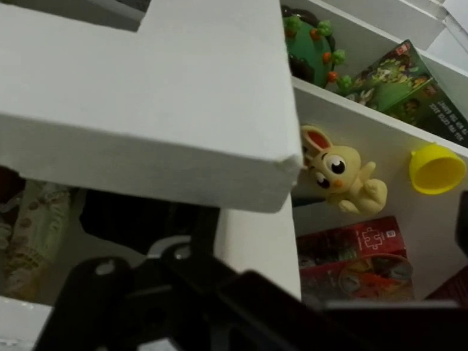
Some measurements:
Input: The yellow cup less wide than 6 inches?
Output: yep
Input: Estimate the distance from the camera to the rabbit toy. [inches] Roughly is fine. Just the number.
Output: 18
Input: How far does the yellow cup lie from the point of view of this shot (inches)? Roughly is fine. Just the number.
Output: 19
